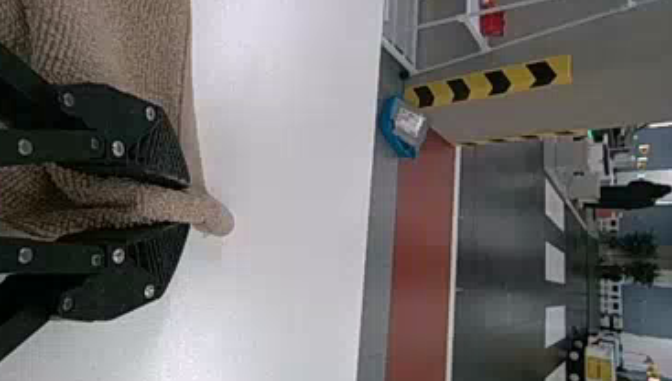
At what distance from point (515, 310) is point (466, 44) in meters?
3.262

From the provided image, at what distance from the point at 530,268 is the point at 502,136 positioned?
2.981 metres

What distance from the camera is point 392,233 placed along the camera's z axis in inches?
82.38

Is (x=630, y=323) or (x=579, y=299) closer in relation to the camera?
(x=579, y=299)

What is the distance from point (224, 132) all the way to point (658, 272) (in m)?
15.464

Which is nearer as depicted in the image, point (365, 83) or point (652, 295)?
point (365, 83)

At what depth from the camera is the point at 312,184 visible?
30.8cm

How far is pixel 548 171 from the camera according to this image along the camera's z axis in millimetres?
6115

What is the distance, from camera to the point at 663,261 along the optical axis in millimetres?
11980

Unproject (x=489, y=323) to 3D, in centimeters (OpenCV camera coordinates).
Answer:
(133.2, 115.5, 346.0)

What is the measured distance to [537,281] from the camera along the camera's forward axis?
5.225 meters

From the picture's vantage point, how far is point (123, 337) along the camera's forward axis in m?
0.189

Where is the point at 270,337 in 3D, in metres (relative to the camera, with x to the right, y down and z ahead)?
(-0.045, 0.100, 0.265)

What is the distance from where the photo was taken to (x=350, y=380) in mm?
329

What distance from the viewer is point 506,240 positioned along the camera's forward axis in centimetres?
403.3

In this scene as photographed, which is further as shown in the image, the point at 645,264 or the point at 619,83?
the point at 645,264

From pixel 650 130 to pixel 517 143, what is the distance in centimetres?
1040.6

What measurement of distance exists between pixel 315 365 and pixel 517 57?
6.383 ft

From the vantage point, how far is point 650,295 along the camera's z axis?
1228.2 centimetres

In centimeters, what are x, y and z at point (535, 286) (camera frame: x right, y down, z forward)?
(255.5, 123.7, 513.6)

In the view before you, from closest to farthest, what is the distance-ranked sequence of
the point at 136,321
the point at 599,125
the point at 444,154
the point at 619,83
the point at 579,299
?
the point at 136,321 → the point at 619,83 → the point at 599,125 → the point at 444,154 → the point at 579,299

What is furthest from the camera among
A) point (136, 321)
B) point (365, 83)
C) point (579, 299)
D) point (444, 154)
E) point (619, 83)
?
point (579, 299)

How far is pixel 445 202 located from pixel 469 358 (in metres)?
1.251
